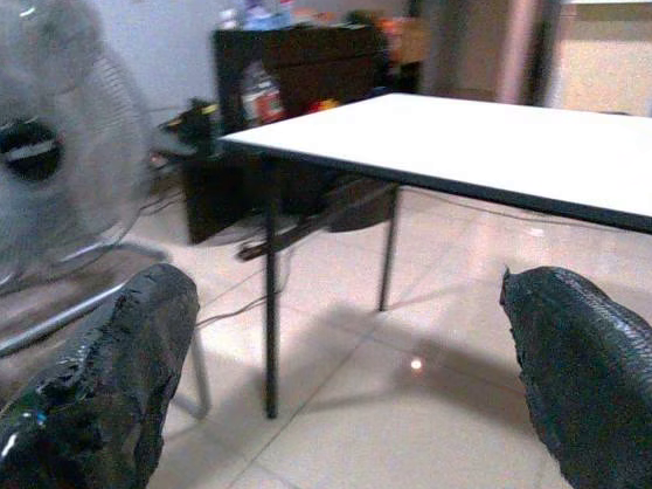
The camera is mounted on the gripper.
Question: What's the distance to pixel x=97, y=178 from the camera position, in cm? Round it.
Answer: 80 cm

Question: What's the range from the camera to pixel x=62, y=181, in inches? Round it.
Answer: 30 in

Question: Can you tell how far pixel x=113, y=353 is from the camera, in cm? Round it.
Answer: 7 cm

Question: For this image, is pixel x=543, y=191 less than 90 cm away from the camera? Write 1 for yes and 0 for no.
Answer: 1

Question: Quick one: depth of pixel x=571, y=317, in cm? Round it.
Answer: 8 cm

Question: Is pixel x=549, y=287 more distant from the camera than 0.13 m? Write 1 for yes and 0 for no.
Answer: 0

